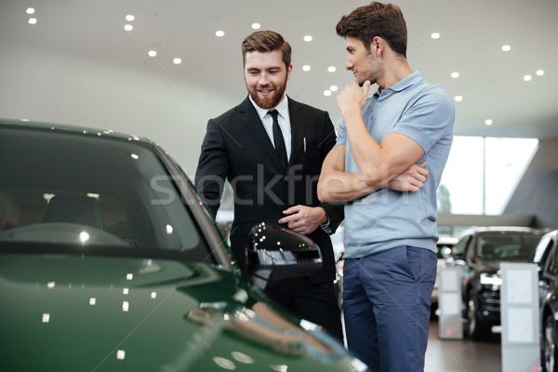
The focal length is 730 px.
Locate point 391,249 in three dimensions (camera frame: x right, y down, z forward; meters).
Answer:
(0.35, 0.20, 2.25)

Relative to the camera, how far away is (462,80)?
15.3 m

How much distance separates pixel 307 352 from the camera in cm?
130

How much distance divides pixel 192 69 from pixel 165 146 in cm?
161

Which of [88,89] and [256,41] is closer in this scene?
[256,41]

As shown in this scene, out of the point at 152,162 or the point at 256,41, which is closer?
the point at 152,162

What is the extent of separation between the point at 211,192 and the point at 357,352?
2.89 ft

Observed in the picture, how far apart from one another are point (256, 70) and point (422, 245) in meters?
1.08

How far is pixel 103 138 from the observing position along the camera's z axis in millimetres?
2229

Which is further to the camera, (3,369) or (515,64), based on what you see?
(515,64)

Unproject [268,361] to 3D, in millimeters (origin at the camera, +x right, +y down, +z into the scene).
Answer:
(-18, 290, 1204)

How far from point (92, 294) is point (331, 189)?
1172 mm

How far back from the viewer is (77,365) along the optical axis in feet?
3.62

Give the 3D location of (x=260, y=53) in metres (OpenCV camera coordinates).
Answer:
(-0.07, -0.53, 2.91)

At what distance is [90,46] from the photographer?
12.6 m

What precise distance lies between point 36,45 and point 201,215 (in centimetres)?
1137

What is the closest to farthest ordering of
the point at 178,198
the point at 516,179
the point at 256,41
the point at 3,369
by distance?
the point at 3,369 < the point at 178,198 < the point at 256,41 < the point at 516,179

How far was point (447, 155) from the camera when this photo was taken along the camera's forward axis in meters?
2.44

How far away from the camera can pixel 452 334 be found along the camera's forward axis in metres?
9.82

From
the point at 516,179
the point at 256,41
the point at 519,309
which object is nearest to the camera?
the point at 256,41

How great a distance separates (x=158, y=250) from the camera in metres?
1.85

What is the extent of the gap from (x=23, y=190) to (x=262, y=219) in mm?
1051

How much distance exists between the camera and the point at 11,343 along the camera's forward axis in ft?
3.83
